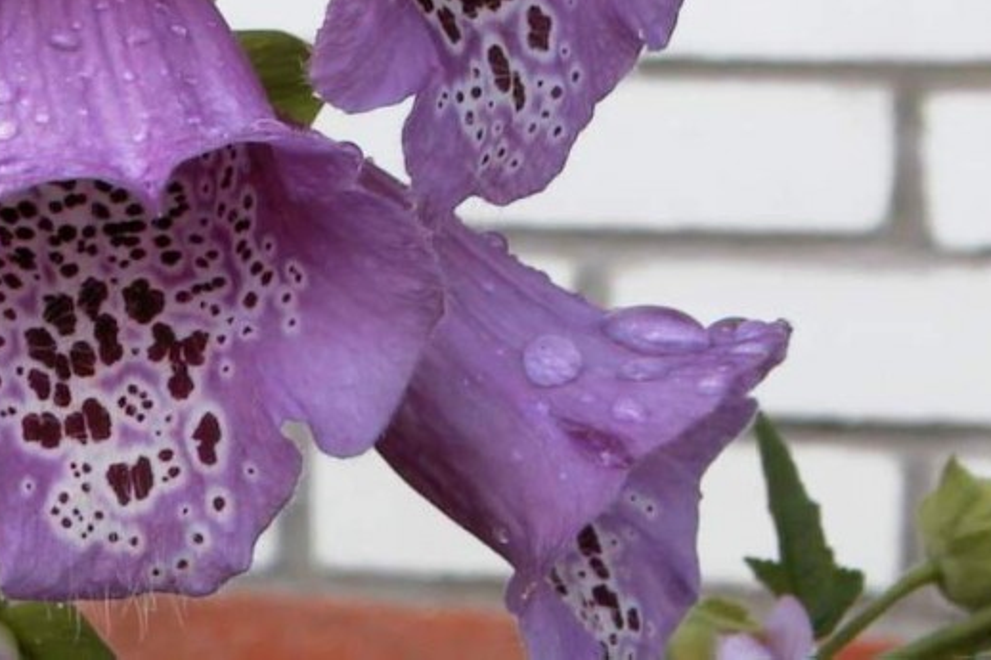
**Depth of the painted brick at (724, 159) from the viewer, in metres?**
1.436 metres

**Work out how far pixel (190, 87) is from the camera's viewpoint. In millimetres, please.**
538 millimetres

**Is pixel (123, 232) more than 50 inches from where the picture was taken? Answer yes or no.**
No

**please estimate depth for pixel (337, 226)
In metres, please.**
0.527 metres

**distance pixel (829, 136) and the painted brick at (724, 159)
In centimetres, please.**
4.4 centimetres

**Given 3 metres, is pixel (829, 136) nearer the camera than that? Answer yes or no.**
Yes

